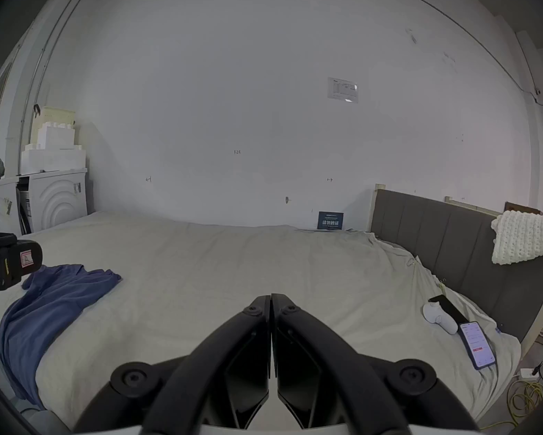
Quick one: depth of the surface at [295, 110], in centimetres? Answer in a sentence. Relative to the camera, the surface at [295, 110] sits at a depth of 112.4 centimetres.
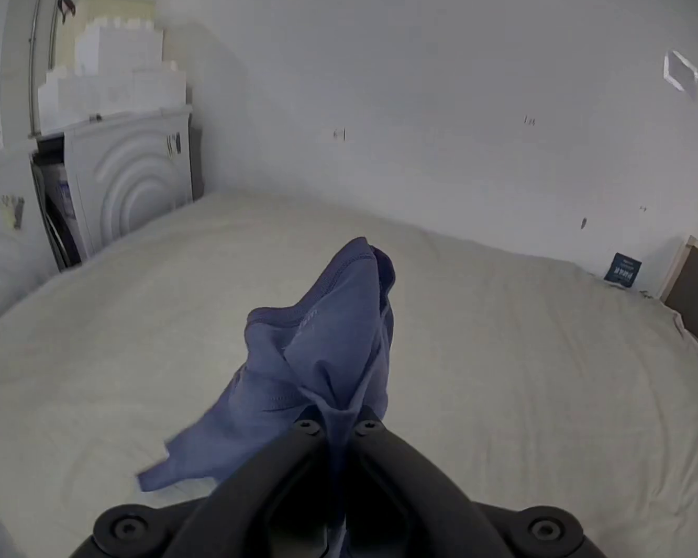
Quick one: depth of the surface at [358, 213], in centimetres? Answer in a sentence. Relative to the camera, the surface at [358, 213] sits at a depth of 103.2 centimetres.
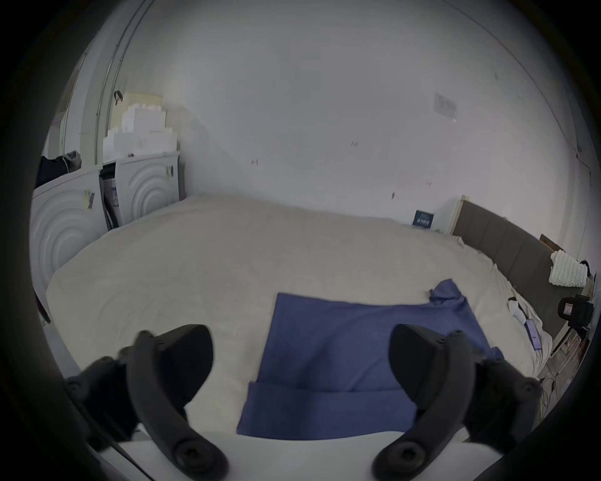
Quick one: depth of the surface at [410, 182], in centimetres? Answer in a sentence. Relative to the camera, the surface at [410, 182] sits at a depth of 104.7 centimetres.
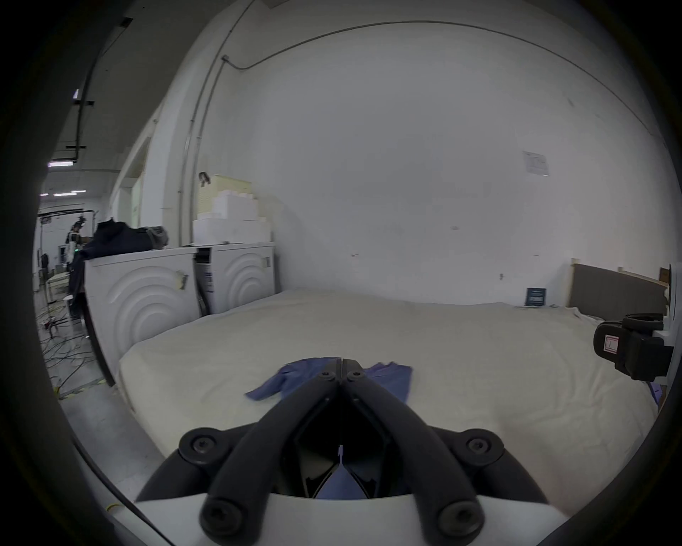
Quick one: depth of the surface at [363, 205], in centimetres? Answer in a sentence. Relative to the camera, the surface at [363, 205] sits at a depth of 127.0 centimetres.
